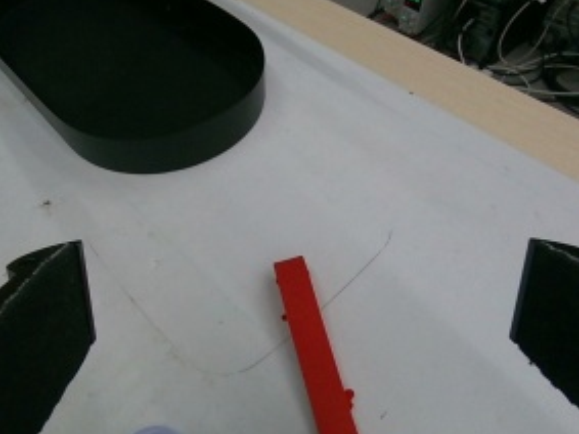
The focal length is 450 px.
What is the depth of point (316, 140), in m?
0.30
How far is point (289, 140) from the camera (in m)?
0.30
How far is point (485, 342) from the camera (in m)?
0.21
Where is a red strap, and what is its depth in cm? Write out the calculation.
Pixel: (330, 398)
Endpoints: (304, 378), (335, 369)
Size in the image = sqrt((335 - 304)^2 + (378 - 369)^2) = 32 px
Real size ≈ 1.5 cm
Depth = focal length * real size / size in the image = 450 * 1.5 / 32 = 21.1 cm
